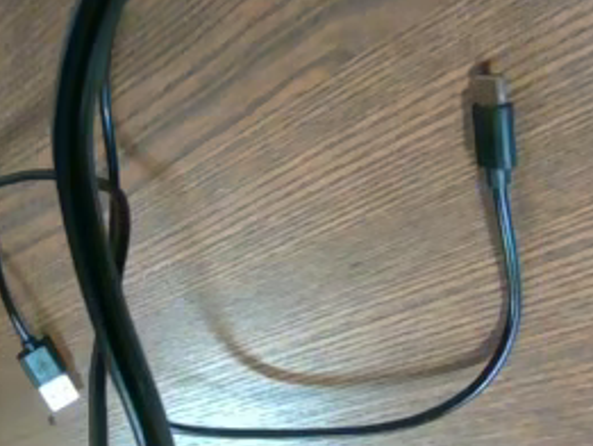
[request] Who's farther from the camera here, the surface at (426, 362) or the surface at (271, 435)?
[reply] the surface at (271, 435)
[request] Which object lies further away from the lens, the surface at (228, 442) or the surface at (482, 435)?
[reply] the surface at (228, 442)
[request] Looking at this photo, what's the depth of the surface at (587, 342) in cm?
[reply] about 21.4 cm
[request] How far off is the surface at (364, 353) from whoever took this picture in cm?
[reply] about 24.0 cm
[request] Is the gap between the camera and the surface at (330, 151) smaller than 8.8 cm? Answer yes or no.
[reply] no
